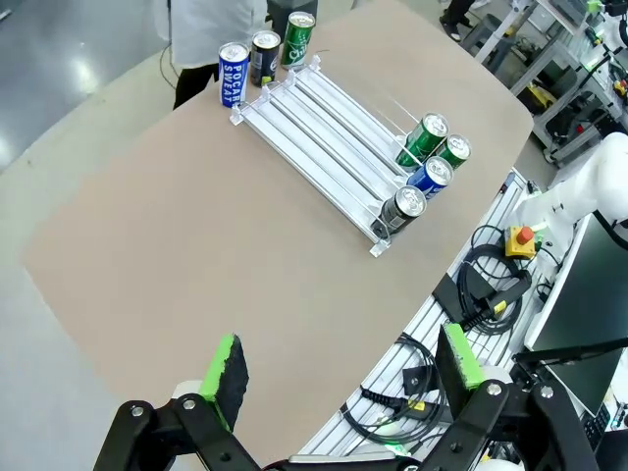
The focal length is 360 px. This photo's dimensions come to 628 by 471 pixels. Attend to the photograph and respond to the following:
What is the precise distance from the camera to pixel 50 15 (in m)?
1.65

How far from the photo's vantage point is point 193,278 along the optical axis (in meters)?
0.55

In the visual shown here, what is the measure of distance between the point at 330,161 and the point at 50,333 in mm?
1380

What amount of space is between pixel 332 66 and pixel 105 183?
541mm

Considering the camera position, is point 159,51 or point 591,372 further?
point 159,51

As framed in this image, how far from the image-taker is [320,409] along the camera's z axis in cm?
53.1

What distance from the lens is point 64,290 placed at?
49.4 cm

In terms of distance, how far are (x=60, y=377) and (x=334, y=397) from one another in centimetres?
129.0

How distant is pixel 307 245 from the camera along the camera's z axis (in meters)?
0.61

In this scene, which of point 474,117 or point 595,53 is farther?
point 595,53

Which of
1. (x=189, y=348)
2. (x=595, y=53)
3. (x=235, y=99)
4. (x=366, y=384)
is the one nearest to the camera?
(x=189, y=348)

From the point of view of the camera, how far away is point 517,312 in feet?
2.65

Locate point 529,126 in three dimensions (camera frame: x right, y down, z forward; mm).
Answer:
(616, -325, 849)

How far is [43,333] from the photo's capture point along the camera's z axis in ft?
3.87

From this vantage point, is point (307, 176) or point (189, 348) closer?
point (189, 348)

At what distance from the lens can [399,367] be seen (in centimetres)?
72.6

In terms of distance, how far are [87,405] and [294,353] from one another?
1.19m

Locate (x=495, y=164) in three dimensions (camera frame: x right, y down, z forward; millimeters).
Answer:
(434, -181, 763)

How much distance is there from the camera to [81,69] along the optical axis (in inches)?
62.09

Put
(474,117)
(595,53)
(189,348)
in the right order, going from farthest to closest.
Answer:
1. (595,53)
2. (474,117)
3. (189,348)

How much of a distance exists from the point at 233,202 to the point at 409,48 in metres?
0.64

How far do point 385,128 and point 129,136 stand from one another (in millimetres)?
1357

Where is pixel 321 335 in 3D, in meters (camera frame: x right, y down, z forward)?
(0.013, 0.155, 0.568)
